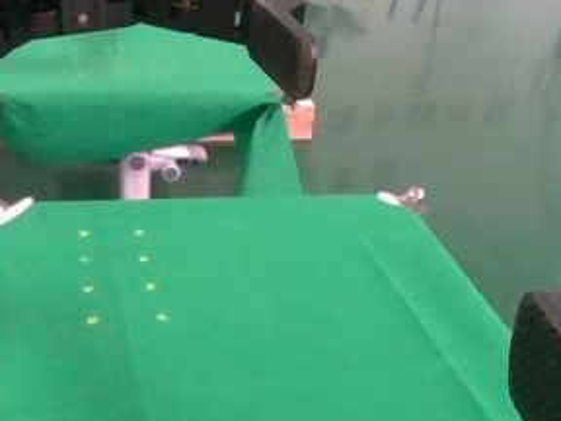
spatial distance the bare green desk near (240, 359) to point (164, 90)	75.2 cm.
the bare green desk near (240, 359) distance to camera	88.3 cm.
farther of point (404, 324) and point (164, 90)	Point (164, 90).
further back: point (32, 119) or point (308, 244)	Point (32, 119).
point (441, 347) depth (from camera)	92.8 cm.
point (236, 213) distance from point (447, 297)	30.6 cm.
